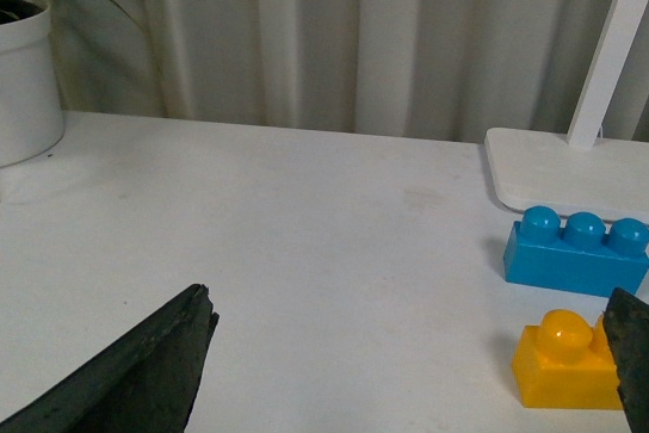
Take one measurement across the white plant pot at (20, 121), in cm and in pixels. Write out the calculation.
True span ≈ 13.9 cm
Edge pixels: (7, 24), (24, 159)
Span in the image = √((24 - 7)² + (159 - 24)²) = 136 px
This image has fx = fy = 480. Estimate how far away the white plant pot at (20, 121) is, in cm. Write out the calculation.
Distance from the camera = focal length × true span / span in the image = 480 × 13.9 / 136 = 49.1 cm
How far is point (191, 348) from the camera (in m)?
0.089
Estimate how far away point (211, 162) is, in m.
0.529
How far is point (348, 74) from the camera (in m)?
0.658
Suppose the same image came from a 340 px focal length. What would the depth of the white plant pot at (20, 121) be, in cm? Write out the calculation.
Distance from the camera = focal length × true span / span in the image = 340 × 13.9 / 136 = 34.8 cm
